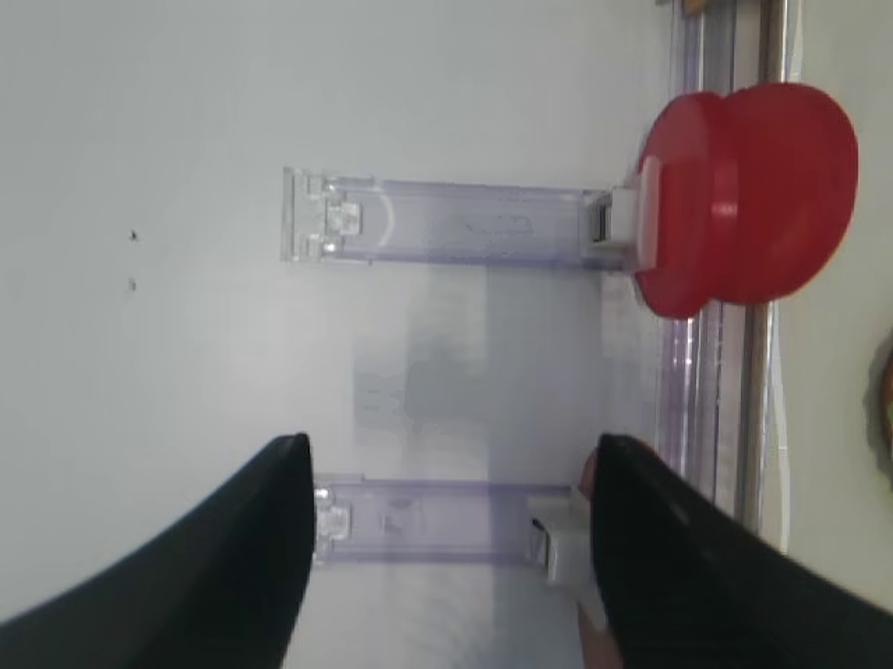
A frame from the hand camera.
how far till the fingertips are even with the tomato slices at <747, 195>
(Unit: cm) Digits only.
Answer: 13.6
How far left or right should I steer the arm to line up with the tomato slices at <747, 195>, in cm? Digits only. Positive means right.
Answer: +10.6
